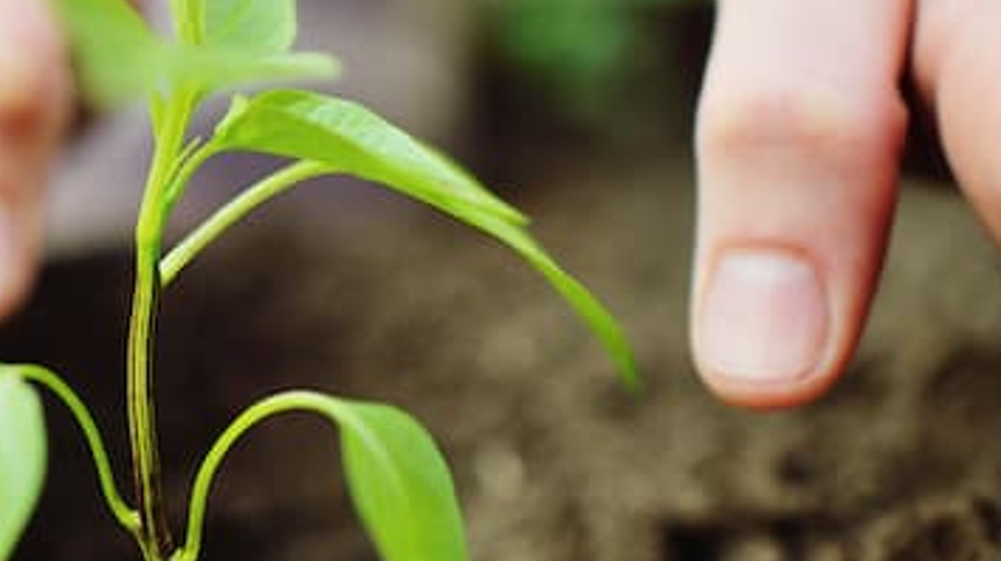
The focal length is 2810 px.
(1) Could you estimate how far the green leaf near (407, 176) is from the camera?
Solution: 31.1 cm
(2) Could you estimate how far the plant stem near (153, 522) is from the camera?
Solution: 34.6 cm
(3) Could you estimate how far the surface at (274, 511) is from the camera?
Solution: 50.2 cm
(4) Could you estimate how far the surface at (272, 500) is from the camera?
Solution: 50.7 cm
